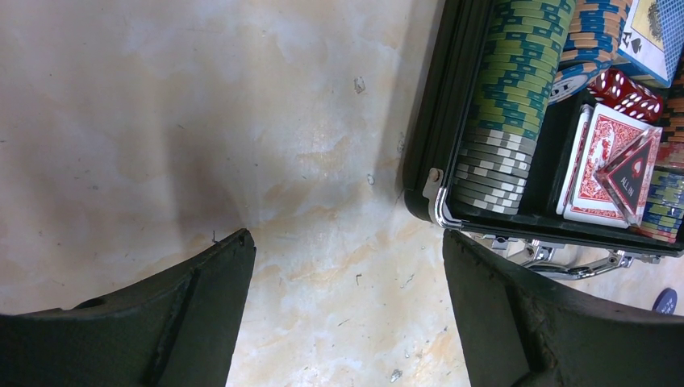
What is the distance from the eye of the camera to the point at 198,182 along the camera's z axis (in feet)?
0.47

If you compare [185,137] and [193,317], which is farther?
[185,137]

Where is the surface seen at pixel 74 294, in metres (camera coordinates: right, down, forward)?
(-0.104, 0.039, 0.131)

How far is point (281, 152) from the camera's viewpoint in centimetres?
15.6

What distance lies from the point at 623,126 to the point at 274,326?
25.0cm

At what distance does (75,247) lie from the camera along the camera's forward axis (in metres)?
0.13

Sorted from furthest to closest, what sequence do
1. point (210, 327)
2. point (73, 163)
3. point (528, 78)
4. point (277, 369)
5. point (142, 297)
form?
point (277, 369) → point (528, 78) → point (73, 163) → point (210, 327) → point (142, 297)

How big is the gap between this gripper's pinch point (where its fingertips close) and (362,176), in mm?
41

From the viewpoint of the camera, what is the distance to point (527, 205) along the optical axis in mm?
211

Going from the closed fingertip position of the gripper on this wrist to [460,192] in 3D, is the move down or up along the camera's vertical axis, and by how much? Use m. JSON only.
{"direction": "up", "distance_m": 0.020}

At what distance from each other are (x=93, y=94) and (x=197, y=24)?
45 millimetres

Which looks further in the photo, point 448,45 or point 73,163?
point 448,45

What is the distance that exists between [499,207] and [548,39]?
0.252 ft

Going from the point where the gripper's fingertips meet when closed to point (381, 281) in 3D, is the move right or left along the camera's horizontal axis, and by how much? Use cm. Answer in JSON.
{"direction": "right", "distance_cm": 1.9}

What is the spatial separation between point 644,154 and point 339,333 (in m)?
0.24

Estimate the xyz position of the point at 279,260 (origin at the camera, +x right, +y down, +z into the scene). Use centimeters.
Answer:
(-3.3, 3.2, 16.7)

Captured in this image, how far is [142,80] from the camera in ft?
0.42

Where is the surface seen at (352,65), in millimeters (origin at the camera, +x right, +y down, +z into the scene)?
(2, -60, 163)

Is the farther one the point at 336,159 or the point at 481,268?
the point at 336,159

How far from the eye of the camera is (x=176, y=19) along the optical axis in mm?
128

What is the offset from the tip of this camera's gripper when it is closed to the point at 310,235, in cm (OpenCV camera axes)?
(-1.8, 0.1, 2.3)

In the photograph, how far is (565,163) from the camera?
0.689 ft

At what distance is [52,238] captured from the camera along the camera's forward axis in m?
0.12

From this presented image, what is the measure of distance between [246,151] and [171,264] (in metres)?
0.06

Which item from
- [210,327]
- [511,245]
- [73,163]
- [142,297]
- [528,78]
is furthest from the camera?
[511,245]

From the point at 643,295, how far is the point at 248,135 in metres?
0.43

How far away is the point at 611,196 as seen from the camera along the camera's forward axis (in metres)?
0.23
